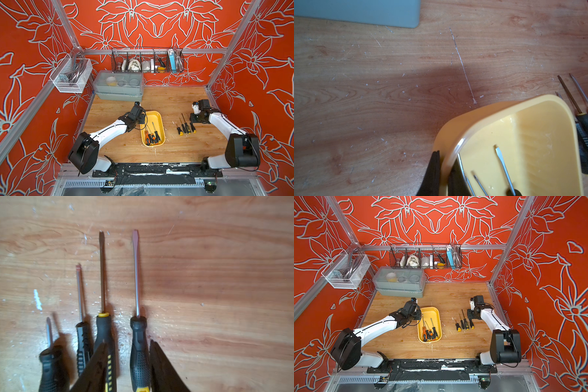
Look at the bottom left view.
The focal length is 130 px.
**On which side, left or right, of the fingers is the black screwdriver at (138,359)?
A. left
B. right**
B. right

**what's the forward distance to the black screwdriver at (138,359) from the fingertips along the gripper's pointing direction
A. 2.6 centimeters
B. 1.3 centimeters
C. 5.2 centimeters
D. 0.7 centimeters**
A. 2.6 centimeters

